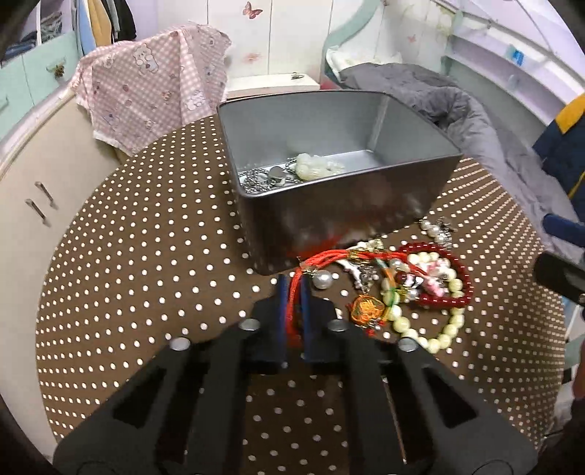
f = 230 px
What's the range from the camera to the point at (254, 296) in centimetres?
The camera is 12.3 centimeters from the point at (254, 296).

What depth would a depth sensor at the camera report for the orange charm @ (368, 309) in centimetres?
It's 11.5 centimeters away.

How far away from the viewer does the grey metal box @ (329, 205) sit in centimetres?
I'd say 9.8 centimeters.

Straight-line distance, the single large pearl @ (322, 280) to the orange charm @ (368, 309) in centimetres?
Roughly 3.1 centimeters in a straight line.

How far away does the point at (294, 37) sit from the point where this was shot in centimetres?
The depth is 109.4 centimeters.

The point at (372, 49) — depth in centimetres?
119.0 centimeters, roughly.

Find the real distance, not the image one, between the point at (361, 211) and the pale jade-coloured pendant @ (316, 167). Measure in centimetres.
Around 7.5 centimeters.

